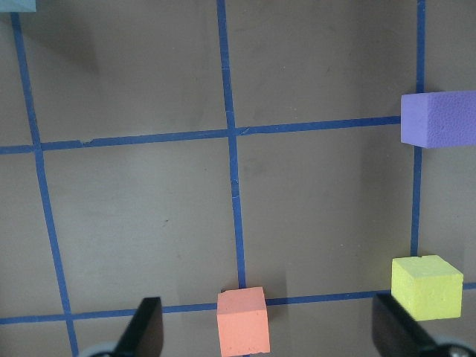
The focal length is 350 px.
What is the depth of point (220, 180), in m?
0.447
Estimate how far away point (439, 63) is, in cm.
42.3
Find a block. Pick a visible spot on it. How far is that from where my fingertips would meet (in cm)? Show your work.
Where the fingertips would meet: at (264, 303), depth: about 16.0 cm
Block: at (427, 284), depth: about 41.6 cm
Ahead = object depth - fingertip depth = 41.6 - 16.0 = 25.6 cm
Right of the fingertips: about 21.4 cm
Down from the fingertips: about 7.0 cm
Distance = sqrt(ahead^2 + right^2 + down^2) = sqrt(25.6^2 + 21.4^2 + 7.0^2) = 34.1 cm
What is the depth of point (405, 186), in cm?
45.3
